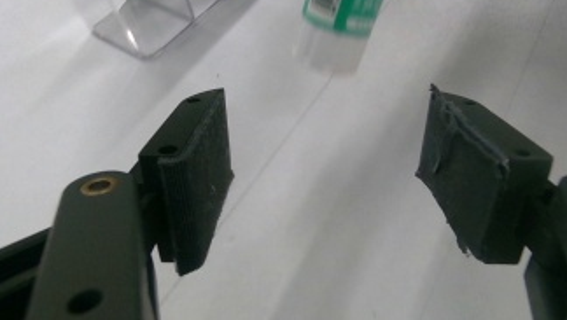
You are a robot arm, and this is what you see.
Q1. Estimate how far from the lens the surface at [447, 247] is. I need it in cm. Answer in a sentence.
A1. In this image, the depth of the surface at [447, 247] is roughly 16.0cm.

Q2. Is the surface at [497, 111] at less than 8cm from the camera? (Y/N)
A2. N

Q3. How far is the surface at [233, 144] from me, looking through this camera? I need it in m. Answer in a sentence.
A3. Measured from the camera, the surface at [233, 144] is 0.199m away.

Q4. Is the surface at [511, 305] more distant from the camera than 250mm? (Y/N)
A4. N

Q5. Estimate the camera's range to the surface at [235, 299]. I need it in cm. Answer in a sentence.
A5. The surface at [235, 299] lies at roughly 15.8cm from the camera.

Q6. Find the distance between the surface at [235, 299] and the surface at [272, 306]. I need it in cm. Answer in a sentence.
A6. The surface at [272, 306] lies at a distance from the surface at [235, 299] of about 1.6cm.

